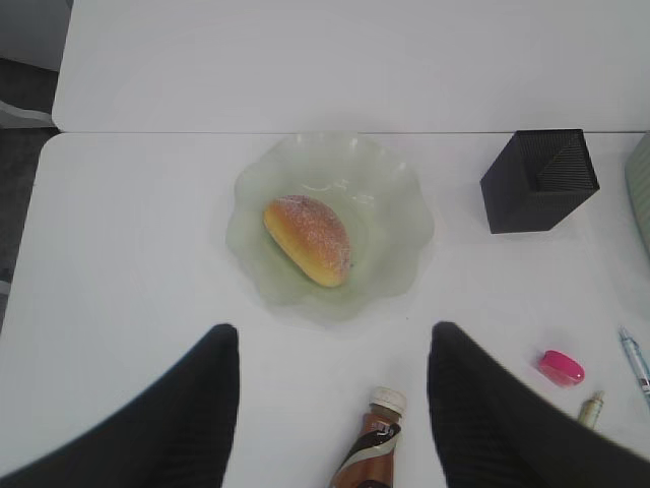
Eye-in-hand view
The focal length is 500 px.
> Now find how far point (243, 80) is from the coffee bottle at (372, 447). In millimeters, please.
470 mm
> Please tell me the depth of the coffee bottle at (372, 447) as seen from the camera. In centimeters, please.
45.2 cm
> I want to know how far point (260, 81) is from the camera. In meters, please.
0.664 m
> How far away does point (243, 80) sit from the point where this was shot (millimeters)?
664 mm
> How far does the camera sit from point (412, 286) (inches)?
22.1 in
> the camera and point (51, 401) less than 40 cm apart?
no
